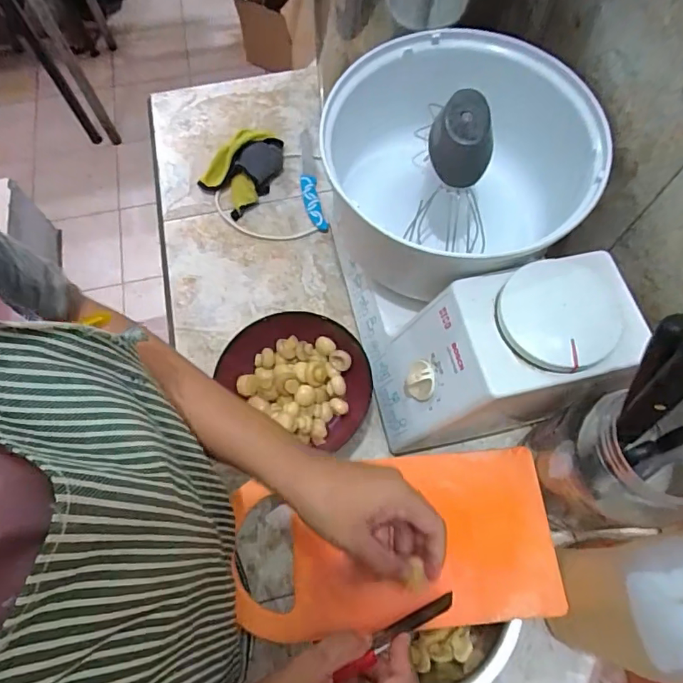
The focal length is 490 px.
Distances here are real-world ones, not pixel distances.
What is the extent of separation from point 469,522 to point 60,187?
6.082 ft

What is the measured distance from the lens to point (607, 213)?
1.661 ft

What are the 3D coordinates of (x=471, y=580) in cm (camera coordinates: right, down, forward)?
(11.5, 21.1, 43.1)

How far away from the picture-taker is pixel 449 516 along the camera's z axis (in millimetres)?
450

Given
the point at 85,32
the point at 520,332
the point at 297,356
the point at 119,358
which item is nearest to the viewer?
the point at 119,358

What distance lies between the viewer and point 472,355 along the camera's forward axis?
16.78 inches

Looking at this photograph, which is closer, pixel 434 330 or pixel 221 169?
pixel 434 330

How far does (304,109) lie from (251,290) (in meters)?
0.318

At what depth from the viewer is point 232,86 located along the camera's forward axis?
773mm

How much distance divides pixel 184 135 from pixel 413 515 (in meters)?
0.645

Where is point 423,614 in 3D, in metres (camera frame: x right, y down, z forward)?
(0.066, 0.219, 0.391)

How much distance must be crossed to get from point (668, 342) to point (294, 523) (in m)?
0.331

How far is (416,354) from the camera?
0.488 metres

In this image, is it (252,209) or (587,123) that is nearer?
(587,123)

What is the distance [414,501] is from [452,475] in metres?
0.096

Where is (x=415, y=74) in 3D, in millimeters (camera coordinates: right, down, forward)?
(80, -289, 527)

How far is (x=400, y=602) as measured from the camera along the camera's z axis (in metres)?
0.426

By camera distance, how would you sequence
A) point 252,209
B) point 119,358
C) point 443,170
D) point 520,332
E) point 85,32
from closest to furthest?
point 119,358 → point 520,332 → point 443,170 → point 252,209 → point 85,32

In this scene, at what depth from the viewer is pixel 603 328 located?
1.317 ft

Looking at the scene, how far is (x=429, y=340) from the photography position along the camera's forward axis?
1.544 ft

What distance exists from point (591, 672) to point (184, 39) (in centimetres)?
231.3

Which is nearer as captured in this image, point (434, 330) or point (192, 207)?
point (434, 330)

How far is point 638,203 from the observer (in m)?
0.463
